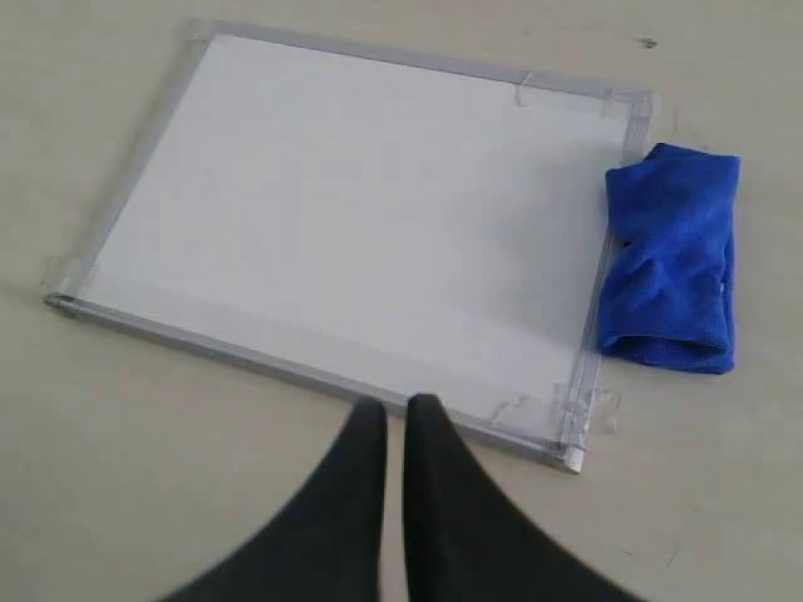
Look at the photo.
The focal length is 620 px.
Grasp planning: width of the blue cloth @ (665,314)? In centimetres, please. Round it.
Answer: 8 cm.
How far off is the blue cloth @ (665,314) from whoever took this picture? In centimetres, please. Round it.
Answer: 39 cm.
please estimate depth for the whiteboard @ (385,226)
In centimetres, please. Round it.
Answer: 48 cm.
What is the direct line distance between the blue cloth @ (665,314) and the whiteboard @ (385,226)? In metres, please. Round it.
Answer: 0.21 m.
